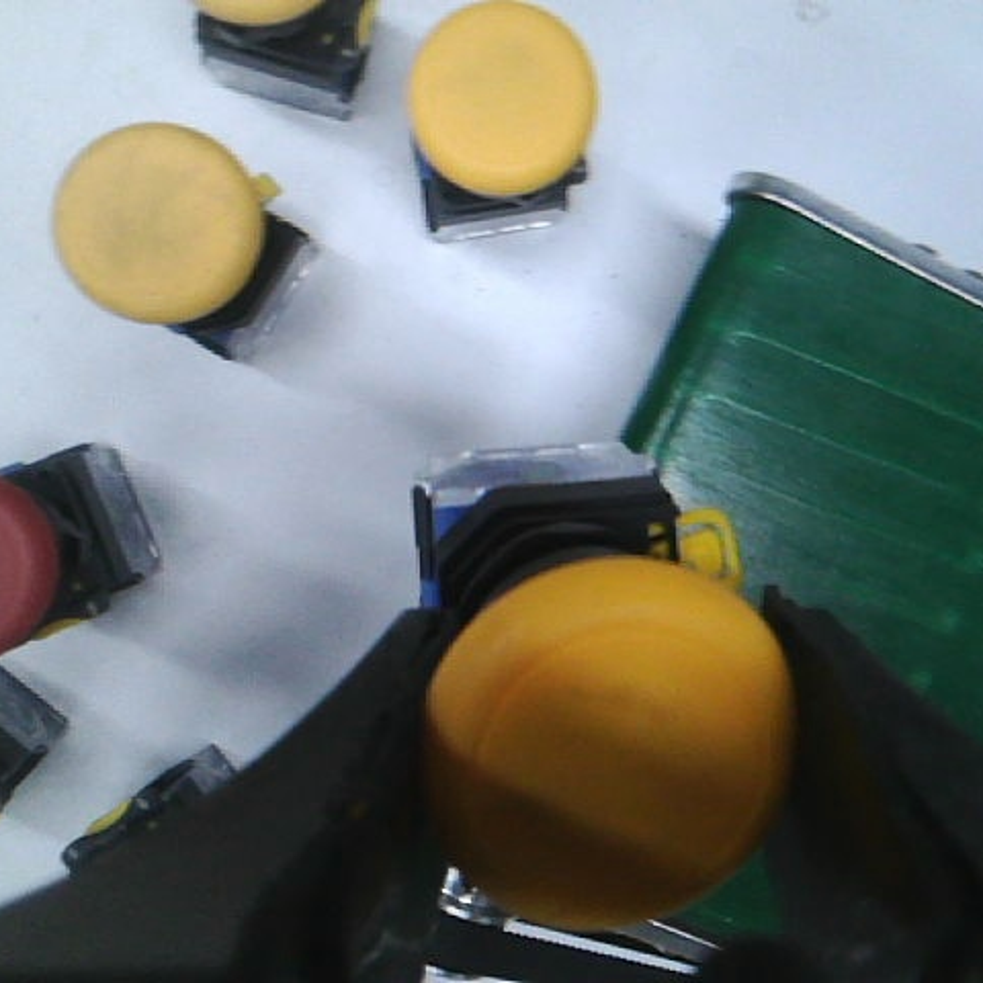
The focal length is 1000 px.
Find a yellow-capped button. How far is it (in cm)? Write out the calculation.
Location: (502, 87)
Endpoints: (410, 98), (596, 98)
Size in the image = 596 - 410 = 186 px
Physical size ≈ 3.7 cm
Distance from the camera = focal length · physical size / size in the image = 1000 · 3.7 / 186 = 19.9 cm
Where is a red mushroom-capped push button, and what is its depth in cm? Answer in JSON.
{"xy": [5, 572], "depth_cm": 19.0}
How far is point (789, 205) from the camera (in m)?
0.21
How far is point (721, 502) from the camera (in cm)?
21.6
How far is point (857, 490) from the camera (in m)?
0.22
